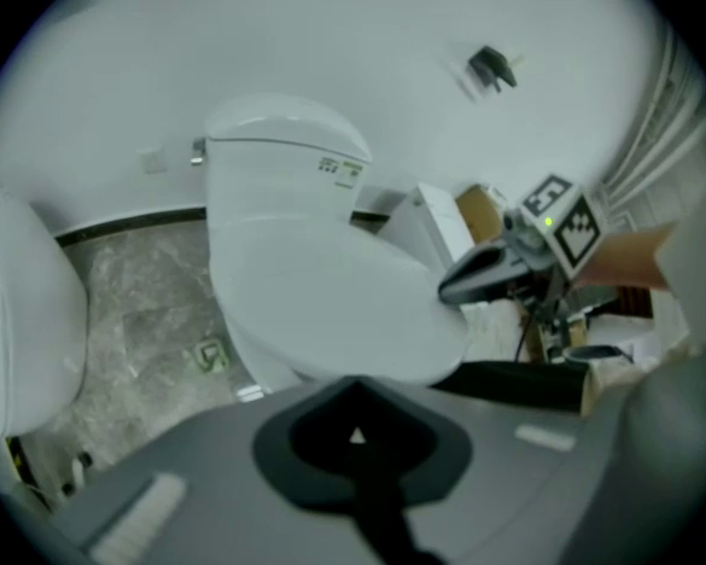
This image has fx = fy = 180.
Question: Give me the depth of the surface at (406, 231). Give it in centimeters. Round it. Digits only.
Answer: 90

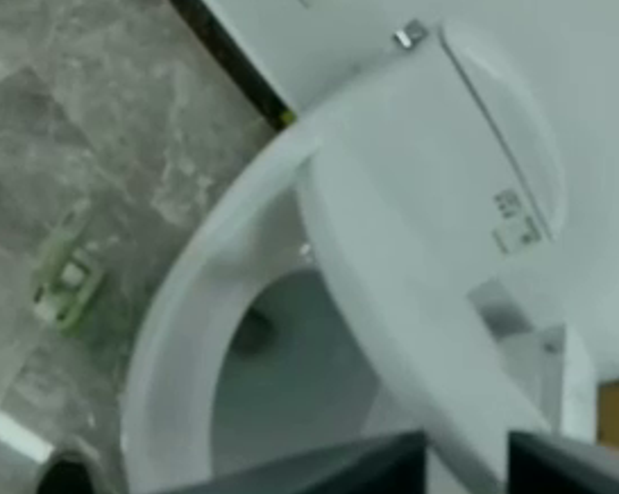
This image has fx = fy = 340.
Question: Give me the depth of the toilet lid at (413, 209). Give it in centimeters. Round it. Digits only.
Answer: 50

